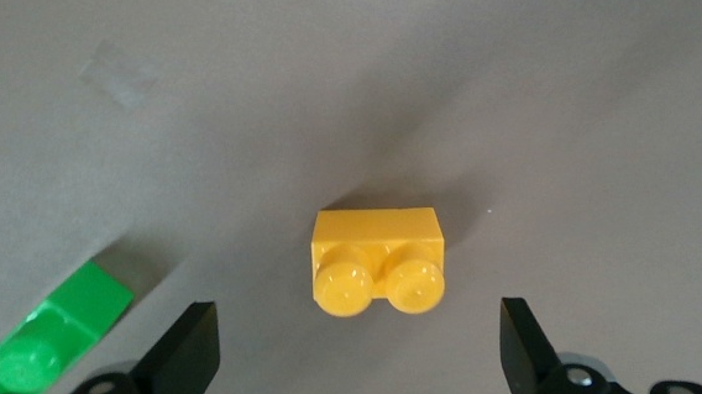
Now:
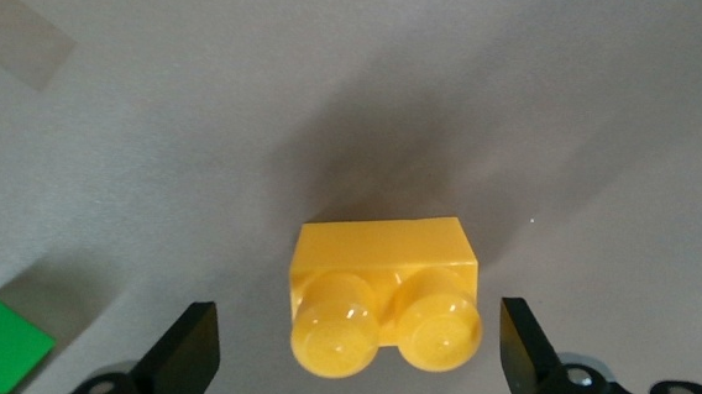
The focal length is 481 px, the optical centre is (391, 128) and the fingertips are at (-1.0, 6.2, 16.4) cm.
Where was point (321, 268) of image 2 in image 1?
[333, 242]
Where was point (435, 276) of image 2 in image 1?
[413, 248]
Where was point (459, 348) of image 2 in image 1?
[428, 297]
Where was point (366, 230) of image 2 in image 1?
[365, 216]
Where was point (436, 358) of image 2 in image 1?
[413, 304]
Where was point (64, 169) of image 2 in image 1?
[143, 168]
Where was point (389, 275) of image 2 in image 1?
[381, 247]
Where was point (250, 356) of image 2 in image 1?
[277, 309]
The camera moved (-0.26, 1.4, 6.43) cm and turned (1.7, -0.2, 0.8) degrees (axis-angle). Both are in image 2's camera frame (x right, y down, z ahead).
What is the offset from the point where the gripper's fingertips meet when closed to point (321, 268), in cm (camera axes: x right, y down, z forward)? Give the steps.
Match in image 1: (333, 242)
Lens distortion: small
With the camera's turn undone = (333, 242) rotated by (-1.7, 0.2, -0.8) degrees = (336, 258)
Shift in x = 336 − 321 = 15 px
Pixels from centre = 336 − 391 = -55 px
Depth = (focal length × move right − pixels from centre × move ahead) / shift = (481 × (-0.26) − (-55) × 6.43) / 15 = (-125.06 − (-353.65)) / 15 = 228.59 / 15 = 15.2 cm
Right of the camera = (x − centre x) × depth / focal length = (321 − 391) × 15.2 / 481 = -2.2 cm
Down from the camera = (y − centre y) × depth / focal length = (268 − 128) × 15.2 / 481 = 4.4 cm
Offset = (right, down, depth) − fingertips = (-2.2, 4.4, 15.2) − (-1.0, 6.2, 16.4) = (-1.2, -1.8, -1.2) cm
Would the fingertips close on that exact spot? no
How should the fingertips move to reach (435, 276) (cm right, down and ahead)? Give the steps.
Match in image 1: (413, 248)
Lens distortion: small
With the camera's turn undone = (413, 248) rotated by (-1.7, 0.2, -0.8) degrees = (417, 263)
Shift in x = 417 − 435 = -18 px
Pixels from centre = 417 − 391 = 26 px
Depth = (focal length × move right − pixels from centre × move ahead) / shift = (481 × (-0.26) − 26 × 6.43) / (-18) = (-125.06 − 167.18) / (-18) = -292.24 / (-18) = 16.2 cm
Right of the camera = (x − centre x) × depth / focal length = (435 − 391) × 16.2 / 481 = 1.5 cm
Down from the camera = (y − centre y) × depth / focal length = (276 − 128) × 16.2 / 481 = 5.0 cm
Offset = (right, down, depth) − fingertips = (1.5, 5.0, 16.2) − (-1.0, 6.2, 16.4) = (2.5, -1.2, -0.2) cm
Would the fingertips close on that exact spot? maybe
